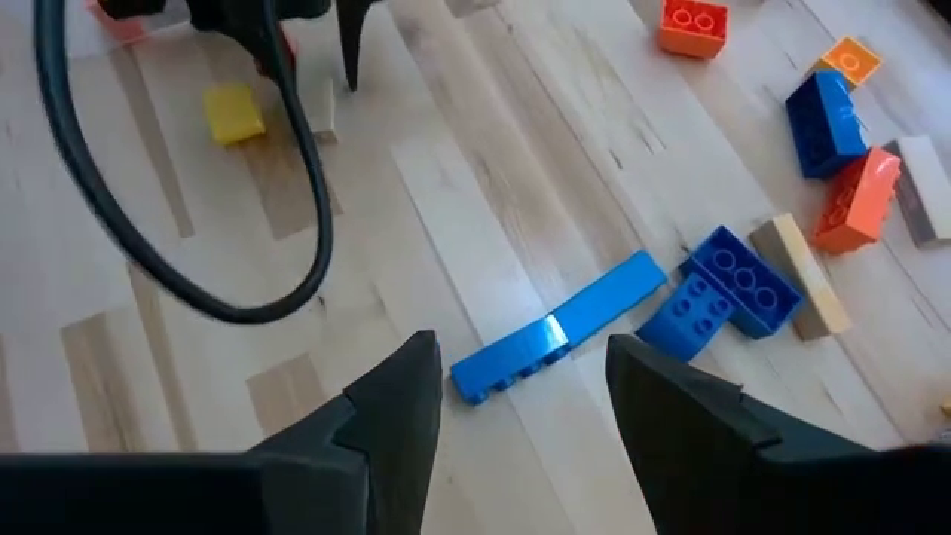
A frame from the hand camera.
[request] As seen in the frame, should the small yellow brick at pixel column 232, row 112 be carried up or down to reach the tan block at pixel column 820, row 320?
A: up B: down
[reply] B
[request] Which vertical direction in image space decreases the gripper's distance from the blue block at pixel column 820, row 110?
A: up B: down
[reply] A
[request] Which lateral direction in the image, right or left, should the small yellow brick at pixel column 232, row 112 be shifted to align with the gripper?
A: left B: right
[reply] B
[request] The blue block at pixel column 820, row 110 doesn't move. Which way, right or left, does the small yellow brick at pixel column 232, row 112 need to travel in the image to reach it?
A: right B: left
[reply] A
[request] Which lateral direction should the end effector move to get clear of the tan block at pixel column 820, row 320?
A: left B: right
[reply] A
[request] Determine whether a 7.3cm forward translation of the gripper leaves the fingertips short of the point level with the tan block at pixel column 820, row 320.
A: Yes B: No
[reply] A
